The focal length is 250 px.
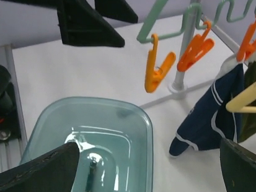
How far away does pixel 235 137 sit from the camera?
43.6 centimetres

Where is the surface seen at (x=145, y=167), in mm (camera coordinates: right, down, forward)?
(35, 145, 488)

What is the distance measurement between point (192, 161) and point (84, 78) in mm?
404

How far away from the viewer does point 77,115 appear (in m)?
0.606

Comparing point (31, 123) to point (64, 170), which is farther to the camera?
point (31, 123)

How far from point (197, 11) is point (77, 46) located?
0.926 ft

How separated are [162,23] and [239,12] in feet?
0.916

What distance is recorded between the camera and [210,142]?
49.8 cm

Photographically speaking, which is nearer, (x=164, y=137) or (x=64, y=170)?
(x=64, y=170)

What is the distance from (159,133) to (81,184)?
22.1cm

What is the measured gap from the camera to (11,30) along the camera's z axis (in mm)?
848

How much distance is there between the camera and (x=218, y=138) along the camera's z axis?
481 millimetres

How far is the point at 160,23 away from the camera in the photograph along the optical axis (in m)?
0.953

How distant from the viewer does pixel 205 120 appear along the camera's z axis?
458 millimetres

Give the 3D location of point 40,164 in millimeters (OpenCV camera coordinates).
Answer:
(-38, 30, 109)

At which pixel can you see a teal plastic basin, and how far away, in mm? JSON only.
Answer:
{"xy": [144, 125], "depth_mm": 559}

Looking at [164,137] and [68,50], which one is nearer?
[164,137]

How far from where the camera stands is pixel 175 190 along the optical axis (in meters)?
0.517
